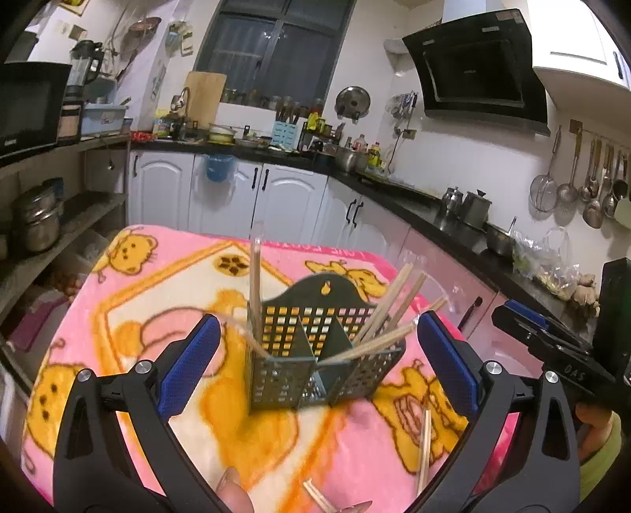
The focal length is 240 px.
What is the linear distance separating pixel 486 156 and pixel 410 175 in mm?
617

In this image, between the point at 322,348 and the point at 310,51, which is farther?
the point at 310,51

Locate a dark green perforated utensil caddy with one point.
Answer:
(315, 355)

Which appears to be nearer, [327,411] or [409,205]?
[327,411]

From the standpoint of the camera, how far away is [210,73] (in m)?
1.355

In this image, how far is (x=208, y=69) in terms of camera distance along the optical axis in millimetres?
1449

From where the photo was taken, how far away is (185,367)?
0.074 metres

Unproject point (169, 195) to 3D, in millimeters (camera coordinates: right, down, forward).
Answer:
(-869, -334, 1235)

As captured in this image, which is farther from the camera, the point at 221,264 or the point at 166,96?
the point at 166,96

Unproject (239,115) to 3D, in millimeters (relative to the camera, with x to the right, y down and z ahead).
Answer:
(-578, -1041, 1594)

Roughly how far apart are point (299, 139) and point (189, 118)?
885 millimetres

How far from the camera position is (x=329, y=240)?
137.6 cm

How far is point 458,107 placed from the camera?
3.351 ft

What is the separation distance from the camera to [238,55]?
1.484m

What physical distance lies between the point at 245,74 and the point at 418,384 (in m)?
2.219

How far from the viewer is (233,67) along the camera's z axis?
1.519m

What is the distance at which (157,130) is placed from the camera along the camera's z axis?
4.475 ft

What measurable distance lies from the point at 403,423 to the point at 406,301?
0.601 ft

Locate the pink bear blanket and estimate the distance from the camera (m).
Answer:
(157, 284), 0.388 m
